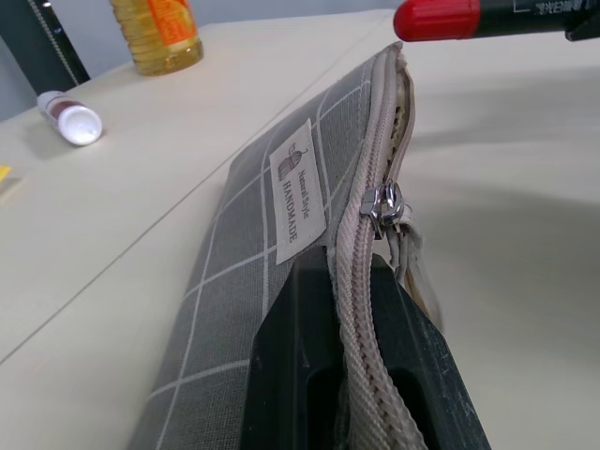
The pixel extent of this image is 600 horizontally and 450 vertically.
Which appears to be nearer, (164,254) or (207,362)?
(207,362)

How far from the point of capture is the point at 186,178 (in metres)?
0.284

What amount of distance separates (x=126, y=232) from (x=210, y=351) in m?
0.148

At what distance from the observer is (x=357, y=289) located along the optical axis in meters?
0.068

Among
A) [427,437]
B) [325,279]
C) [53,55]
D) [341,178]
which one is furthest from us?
[53,55]

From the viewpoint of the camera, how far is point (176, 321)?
0.568ft

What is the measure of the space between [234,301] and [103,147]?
30.6 cm

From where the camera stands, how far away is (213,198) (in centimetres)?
25.6

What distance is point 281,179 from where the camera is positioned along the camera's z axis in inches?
5.93

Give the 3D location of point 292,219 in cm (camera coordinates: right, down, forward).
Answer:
(-0.2, -0.2, 13.0)

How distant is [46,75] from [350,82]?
89.8 centimetres

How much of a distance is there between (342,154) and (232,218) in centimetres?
6.9

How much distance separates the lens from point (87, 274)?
21.9 centimetres

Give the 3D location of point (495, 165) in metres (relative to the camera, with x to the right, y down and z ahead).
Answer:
(0.119, -0.037, 0.225)

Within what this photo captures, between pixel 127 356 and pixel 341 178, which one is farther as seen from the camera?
pixel 127 356

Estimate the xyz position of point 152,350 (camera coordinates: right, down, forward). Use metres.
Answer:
(-0.067, 0.056, 0.168)

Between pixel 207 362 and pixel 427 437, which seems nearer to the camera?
pixel 427 437

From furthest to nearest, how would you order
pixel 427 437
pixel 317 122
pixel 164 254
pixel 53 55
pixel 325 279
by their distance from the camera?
pixel 53 55 → pixel 164 254 → pixel 317 122 → pixel 325 279 → pixel 427 437

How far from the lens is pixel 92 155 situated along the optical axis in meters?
0.355

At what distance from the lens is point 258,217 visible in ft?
0.495

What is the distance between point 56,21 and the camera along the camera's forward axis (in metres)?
0.725

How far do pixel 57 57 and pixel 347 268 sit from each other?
0.908m

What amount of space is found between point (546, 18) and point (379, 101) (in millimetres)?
107
